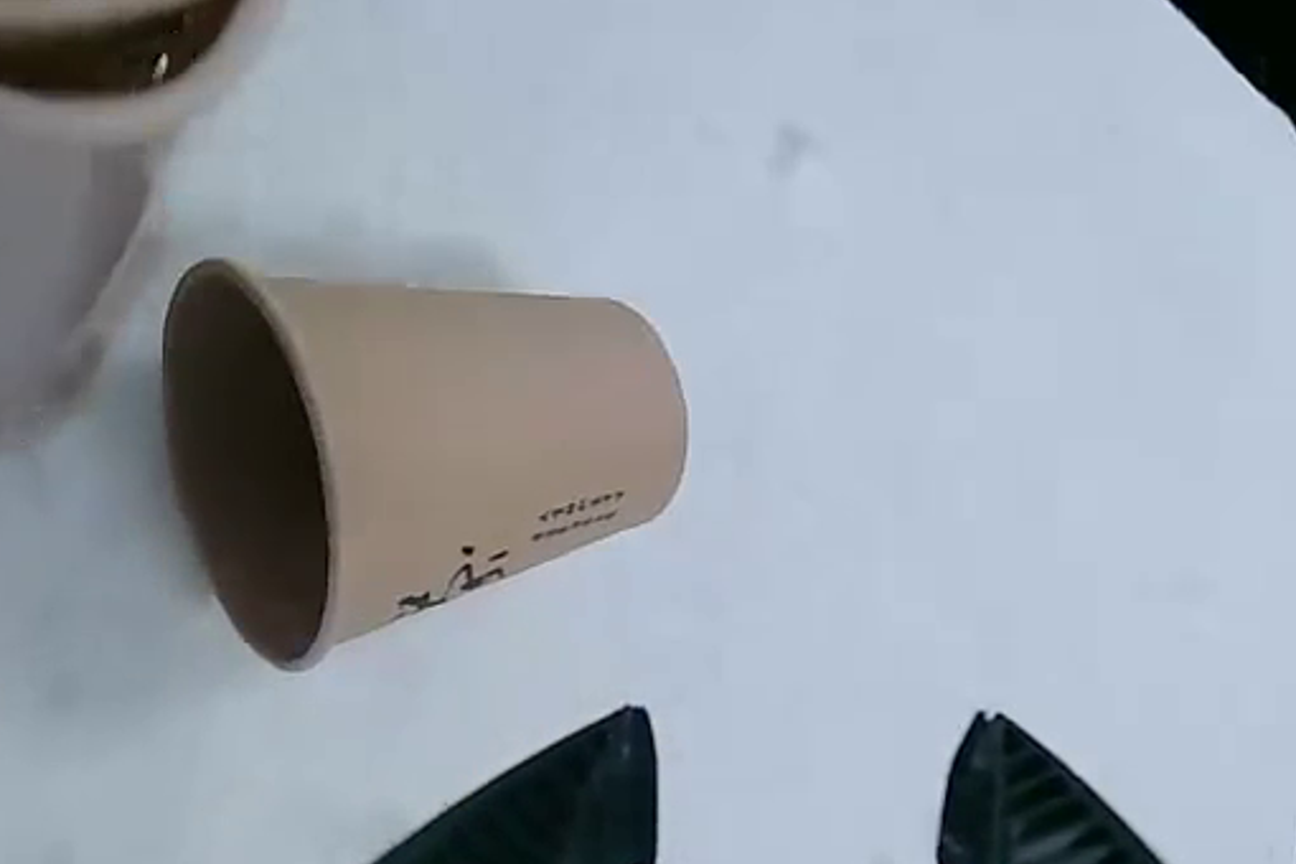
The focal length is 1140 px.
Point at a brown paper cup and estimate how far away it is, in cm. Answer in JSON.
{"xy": [390, 448], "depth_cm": 18.7}
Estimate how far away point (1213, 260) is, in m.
0.449
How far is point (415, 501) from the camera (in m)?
0.192
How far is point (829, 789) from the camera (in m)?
0.326
